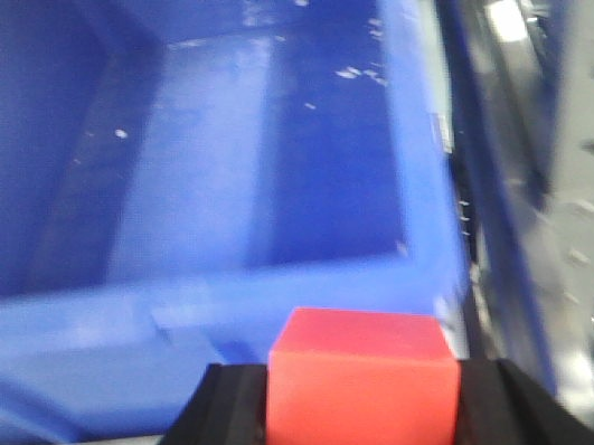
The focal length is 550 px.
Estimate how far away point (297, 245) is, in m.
0.432
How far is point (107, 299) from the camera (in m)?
0.220
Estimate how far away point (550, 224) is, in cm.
39.0
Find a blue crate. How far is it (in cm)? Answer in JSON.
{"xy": [222, 164], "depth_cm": 49.6}
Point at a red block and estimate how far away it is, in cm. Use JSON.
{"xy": [364, 385], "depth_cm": 9.3}
